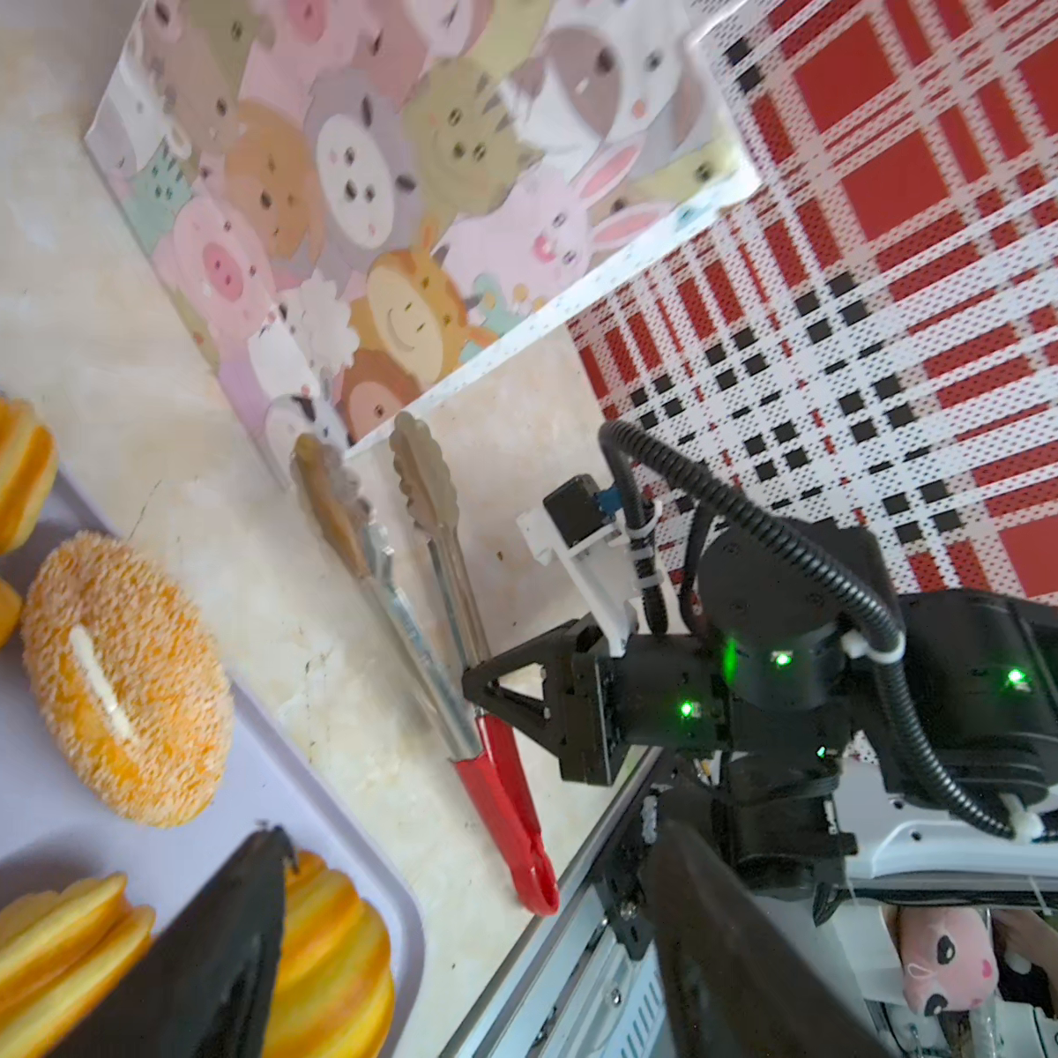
<question>Pulling the sesame roll to centre it in the picture: is the leading edge its right or left side?</question>
<answer>right</answer>
<question>Which thirds line would the sesame roll have to cross the centre of the frame to reach: right or left?</question>
<answer>right</answer>
